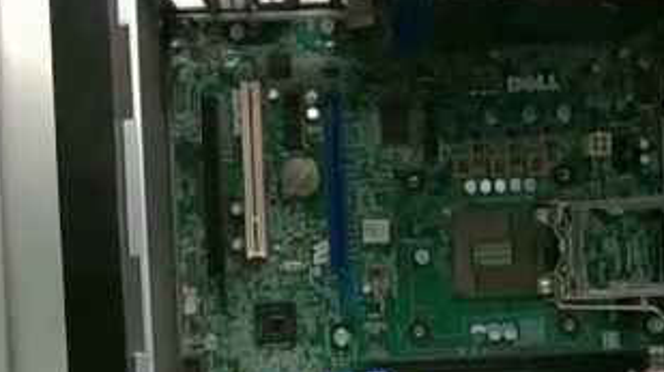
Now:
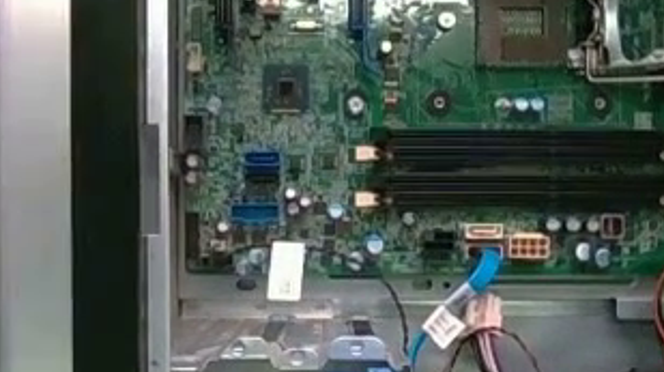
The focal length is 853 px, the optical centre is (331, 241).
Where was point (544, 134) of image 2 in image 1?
[518, 359]
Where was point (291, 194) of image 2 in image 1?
out of view
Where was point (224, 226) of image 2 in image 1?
out of view
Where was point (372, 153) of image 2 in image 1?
out of view
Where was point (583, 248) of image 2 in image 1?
out of view
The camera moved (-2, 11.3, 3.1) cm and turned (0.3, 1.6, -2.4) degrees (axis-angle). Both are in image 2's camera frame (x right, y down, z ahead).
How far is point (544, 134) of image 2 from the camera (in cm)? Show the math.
In image 1: (518, 359)
Lens distortion: small
Corrected for the turn = (518, 359) rotated by (-0.3, -1.6, 2.4) degrees = (488, 370)
Shift in y = 370 - 134 = 236 px
Pixels from centre = 370 - 241 = 129 px
Depth = (focal length * move down - pixels from centre * move ahead) / shift = (853 * 11.3 - 129 * 3.1) / 236 = (9638.9 - 399.9) / 236 = 9239 / 236 = 39.1 cm
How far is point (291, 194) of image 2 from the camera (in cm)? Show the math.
In image 1: out of view, so can't triangulate
Estimated depth ≈ 38.5 cm
